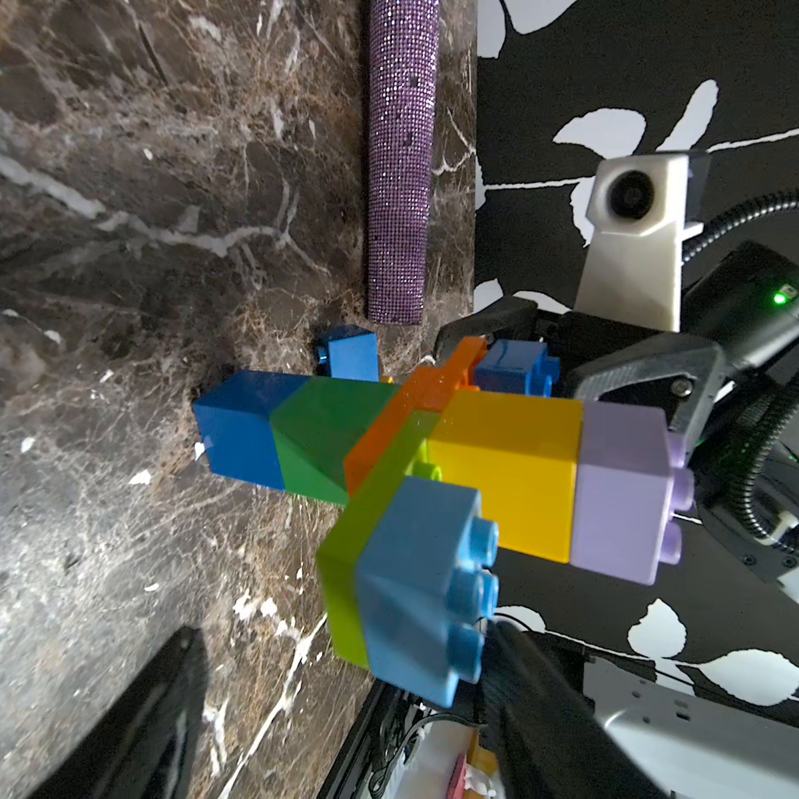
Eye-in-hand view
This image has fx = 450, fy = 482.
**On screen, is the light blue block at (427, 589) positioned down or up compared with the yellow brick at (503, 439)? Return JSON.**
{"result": "down"}

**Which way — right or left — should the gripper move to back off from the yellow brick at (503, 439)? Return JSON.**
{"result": "left"}

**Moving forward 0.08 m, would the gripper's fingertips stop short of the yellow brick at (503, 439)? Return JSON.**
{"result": false}

